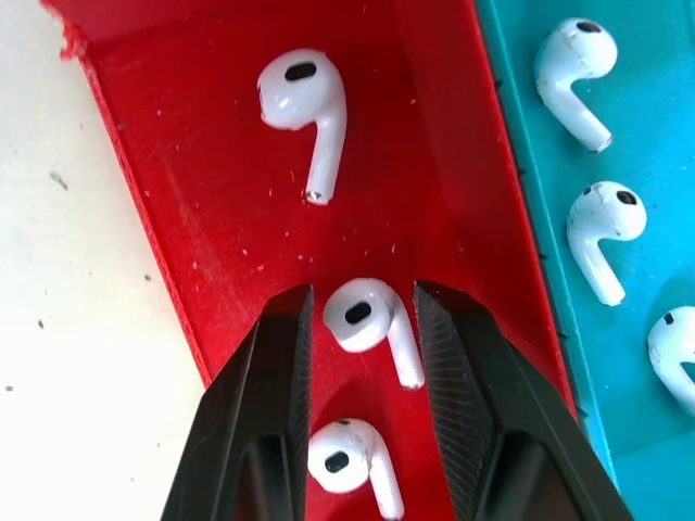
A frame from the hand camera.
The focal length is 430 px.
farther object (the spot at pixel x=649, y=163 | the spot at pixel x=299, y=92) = the spot at pixel x=649, y=163
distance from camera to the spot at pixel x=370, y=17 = 0.103 m
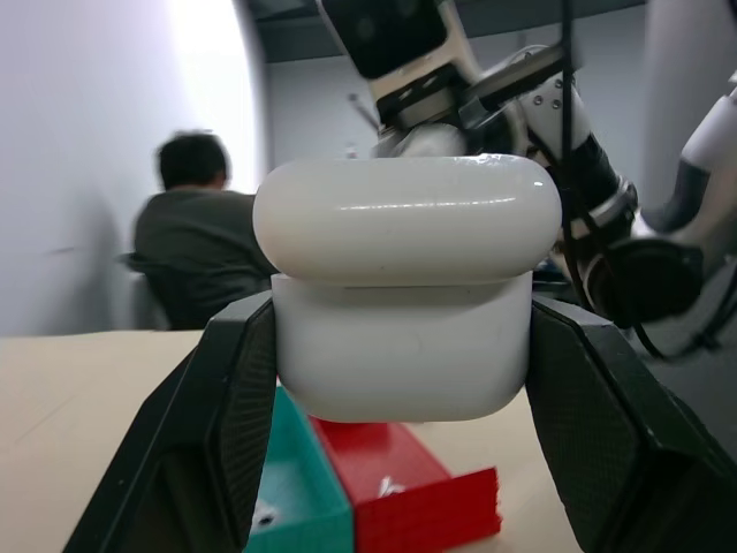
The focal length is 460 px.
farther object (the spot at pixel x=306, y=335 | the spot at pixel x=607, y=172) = the spot at pixel x=607, y=172
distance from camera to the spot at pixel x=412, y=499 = 0.218 m
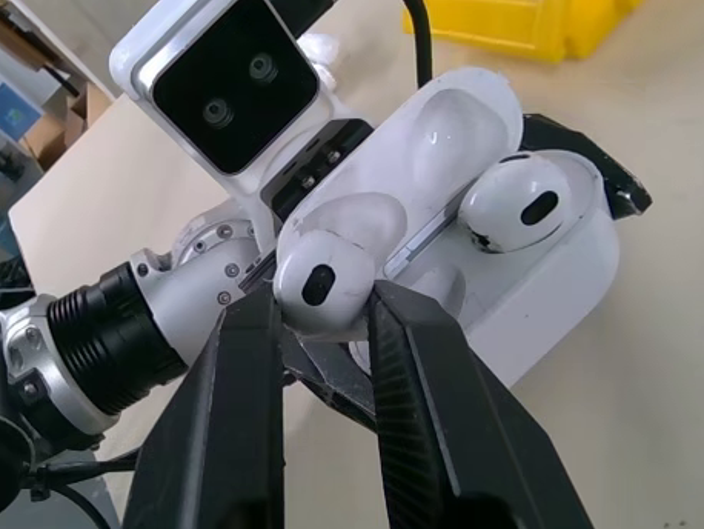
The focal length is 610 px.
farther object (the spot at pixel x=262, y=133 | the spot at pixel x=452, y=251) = the spot at pixel x=262, y=133
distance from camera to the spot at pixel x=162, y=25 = 0.170 m
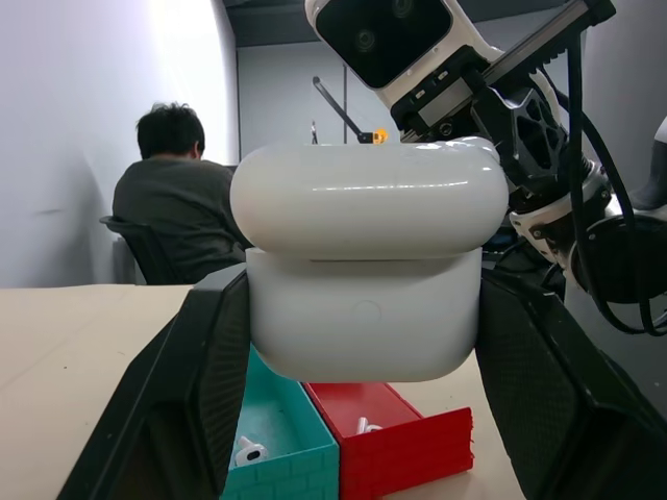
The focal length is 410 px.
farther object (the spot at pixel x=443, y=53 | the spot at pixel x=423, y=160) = the spot at pixel x=443, y=53
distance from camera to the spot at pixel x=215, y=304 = 0.075 m
